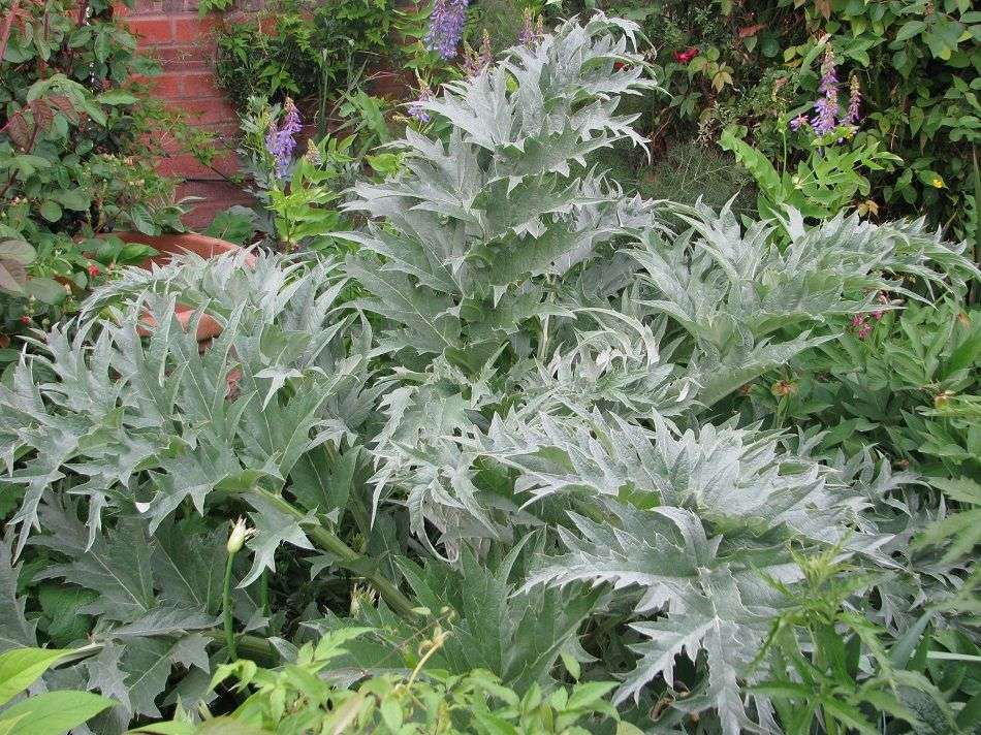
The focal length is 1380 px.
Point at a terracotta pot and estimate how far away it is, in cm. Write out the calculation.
Position in the image: (178, 248)
Edges: (168, 234), (213, 338)
Apparent size = sqrt((213 - 168)**2 + (338 - 234)**2) = 113 px
True size ~ 27.4 cm
Distance from the camera = focal length * true size / apparent size = 1380 * 27.4 / 113 = 334.6 cm
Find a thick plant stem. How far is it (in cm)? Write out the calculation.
Position in the image: (343, 553)
Edges: (256, 491), (413, 613)
Apparent size = sqrt((413 - 256)**2 + (613 - 491)**2) = 199 px
True size ~ 33.9 cm
Distance from the camera = focal length * true size / apparent size = 1380 * 33.9 / 199 = 235.1 cm
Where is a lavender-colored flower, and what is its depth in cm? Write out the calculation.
Position in the image: (827, 98)
Edges: (823, 134), (830, 46)
Apparent size = sqrt((830 - 823)**2 + (134 - 46)**2) = 88 px
True size ~ 21.6 cm
Distance from the camera = focal length * true size / apparent size = 1380 * 21.6 / 88 = 338.7 cm
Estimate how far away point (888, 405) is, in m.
2.568
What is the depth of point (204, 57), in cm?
439.4
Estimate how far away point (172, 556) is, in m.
2.432
